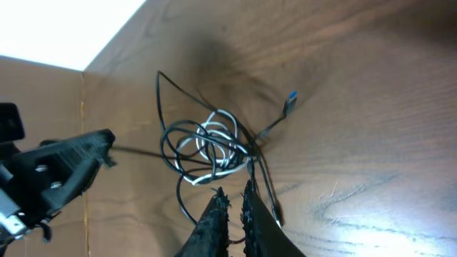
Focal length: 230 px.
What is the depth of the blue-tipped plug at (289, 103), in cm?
34.5
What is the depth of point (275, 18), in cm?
36.5
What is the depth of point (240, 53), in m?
0.411
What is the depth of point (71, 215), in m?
0.845
